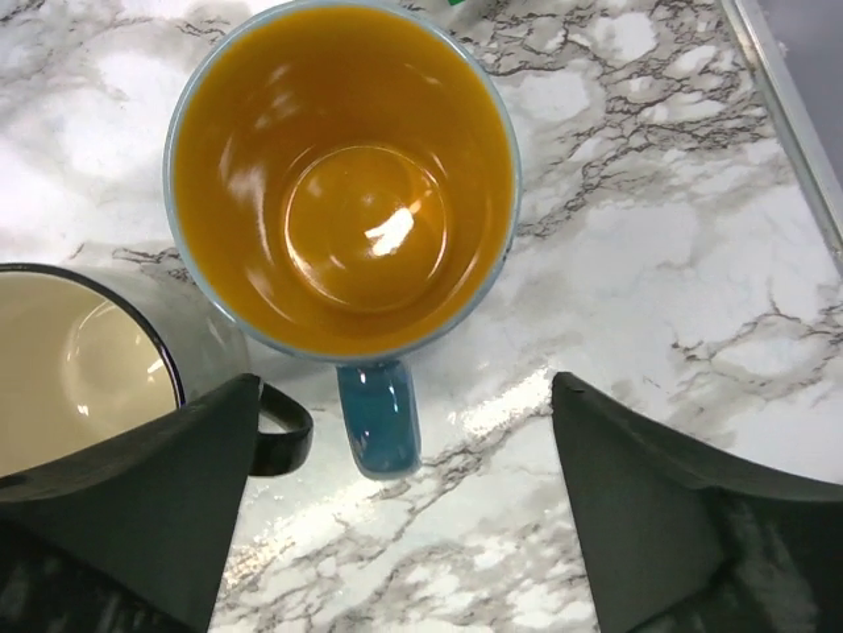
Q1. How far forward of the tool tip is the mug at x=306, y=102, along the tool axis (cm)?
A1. 5.5 cm

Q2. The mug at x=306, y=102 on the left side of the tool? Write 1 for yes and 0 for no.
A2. 1

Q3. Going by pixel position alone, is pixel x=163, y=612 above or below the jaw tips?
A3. below

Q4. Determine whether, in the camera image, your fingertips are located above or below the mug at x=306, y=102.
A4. below

